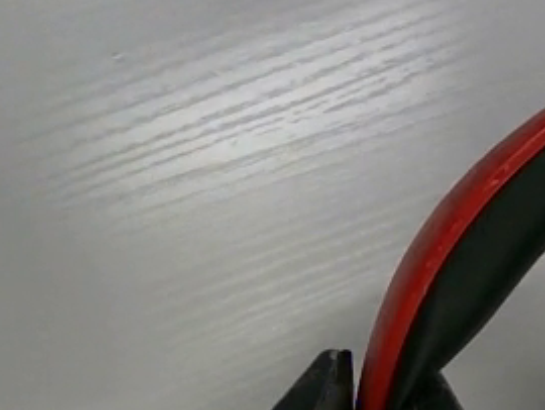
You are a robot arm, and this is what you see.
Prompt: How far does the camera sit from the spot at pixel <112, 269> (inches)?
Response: 9.4

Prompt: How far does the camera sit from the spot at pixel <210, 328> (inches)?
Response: 9.5

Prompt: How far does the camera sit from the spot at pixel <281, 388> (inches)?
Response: 9.5

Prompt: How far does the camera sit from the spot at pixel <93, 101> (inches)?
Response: 9.6

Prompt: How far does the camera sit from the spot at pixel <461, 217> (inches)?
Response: 4.5

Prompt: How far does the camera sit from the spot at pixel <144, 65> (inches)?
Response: 9.8

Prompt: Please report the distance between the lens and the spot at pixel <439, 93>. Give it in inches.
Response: 10.4

